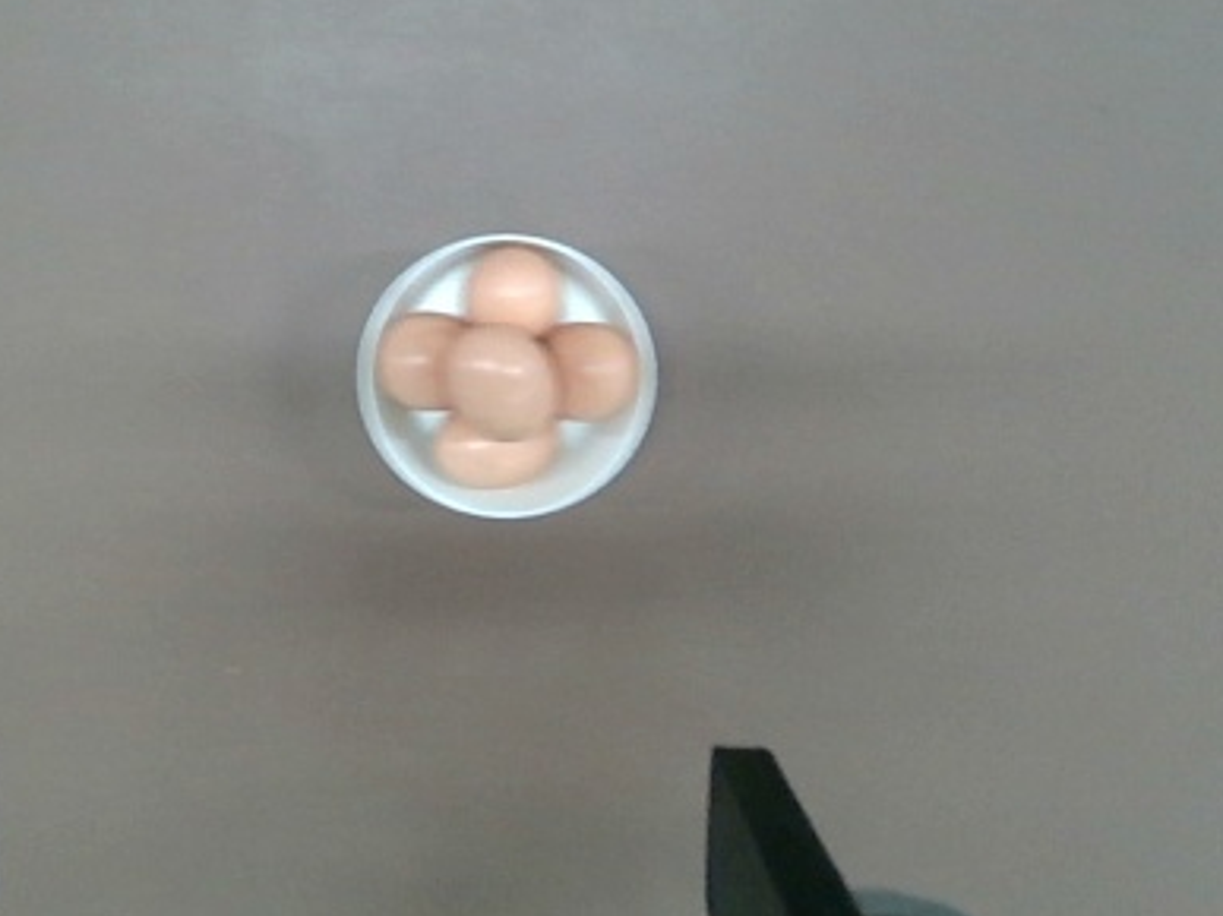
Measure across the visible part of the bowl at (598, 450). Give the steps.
True span ~ 12.4 cm
Opposite edges: (358, 377), (655, 377)
Apparent span = 655 - 358 = 297 px
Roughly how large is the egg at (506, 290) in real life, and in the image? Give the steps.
True span ~ 3.7 cm
Opposite edges: (469, 290), (560, 290)
Apparent span = 560 - 469 = 91 px
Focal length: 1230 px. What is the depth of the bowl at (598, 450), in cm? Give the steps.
Depth = focal length * true span / apparent span = 1230 * 12.4 / 297 = 51.4 cm
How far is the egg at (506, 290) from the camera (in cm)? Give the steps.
Depth = focal length * true span / apparent span = 1230 * 3.7 / 91 = 50.0 cm
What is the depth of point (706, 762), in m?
0.58
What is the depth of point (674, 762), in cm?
57.8
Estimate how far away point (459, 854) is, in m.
0.59
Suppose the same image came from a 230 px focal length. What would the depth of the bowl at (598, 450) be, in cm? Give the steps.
Depth = focal length * true span / apparent span = 230 * 12.4 / 297 = 9.6 cm
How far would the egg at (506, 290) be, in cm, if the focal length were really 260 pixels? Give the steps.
Depth = focal length * true span / apparent span = 260 * 3.7 / 91 = 10.6 cm
